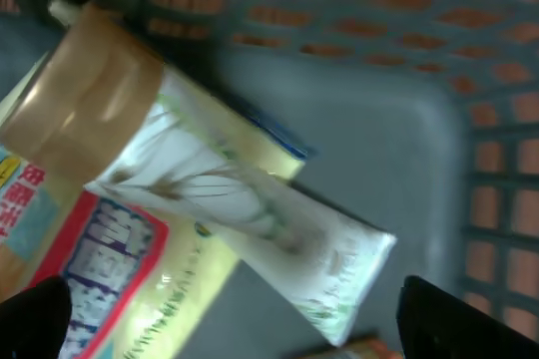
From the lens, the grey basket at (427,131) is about 0.21 meters away.
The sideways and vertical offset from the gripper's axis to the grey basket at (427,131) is 0.13 meters right and 0.01 meters up.
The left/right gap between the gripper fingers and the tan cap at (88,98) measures 0.04 meters left.
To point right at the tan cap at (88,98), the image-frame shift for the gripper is up.
